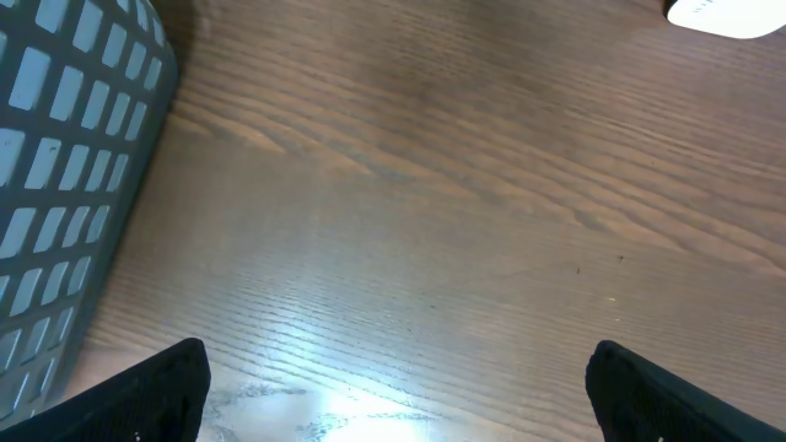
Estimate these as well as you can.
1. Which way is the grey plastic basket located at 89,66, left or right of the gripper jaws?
left
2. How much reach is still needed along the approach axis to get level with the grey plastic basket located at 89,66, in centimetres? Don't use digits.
fifteen centimetres
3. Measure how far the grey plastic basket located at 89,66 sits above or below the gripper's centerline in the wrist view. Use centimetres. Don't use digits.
up: five centimetres
